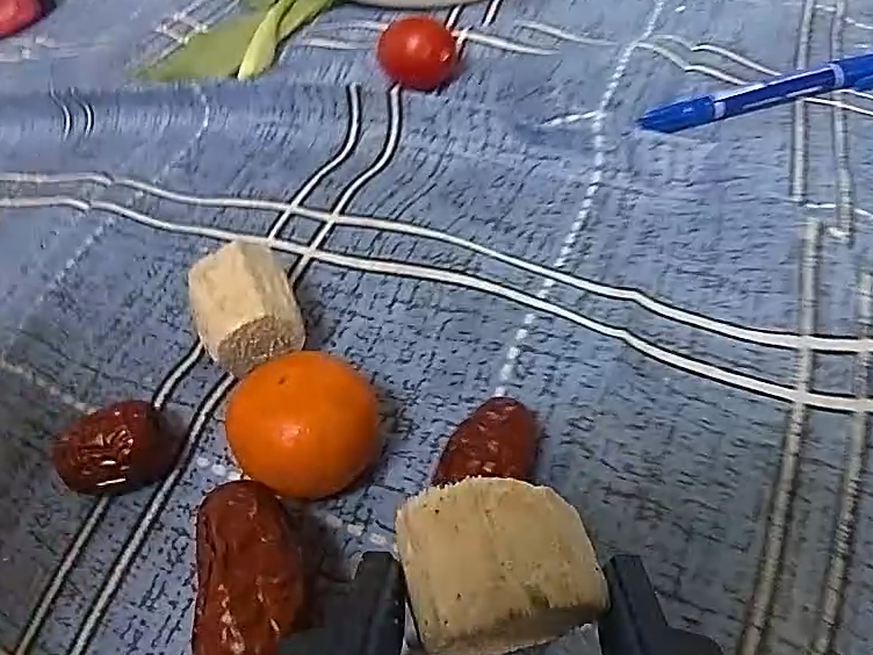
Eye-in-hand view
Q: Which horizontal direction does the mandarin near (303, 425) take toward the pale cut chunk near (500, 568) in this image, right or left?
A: right
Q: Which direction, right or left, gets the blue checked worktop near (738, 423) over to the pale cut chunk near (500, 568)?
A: left
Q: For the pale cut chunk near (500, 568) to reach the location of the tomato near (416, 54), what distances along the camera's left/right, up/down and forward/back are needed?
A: left by 3.0 centimetres, up by 14.8 centimetres, forward by 13.9 centimetres
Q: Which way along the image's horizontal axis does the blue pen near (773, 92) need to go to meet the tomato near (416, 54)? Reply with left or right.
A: left
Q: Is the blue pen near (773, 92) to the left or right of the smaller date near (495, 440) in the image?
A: right
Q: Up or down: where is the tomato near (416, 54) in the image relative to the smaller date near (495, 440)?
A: up
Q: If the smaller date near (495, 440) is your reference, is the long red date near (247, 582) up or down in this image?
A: down
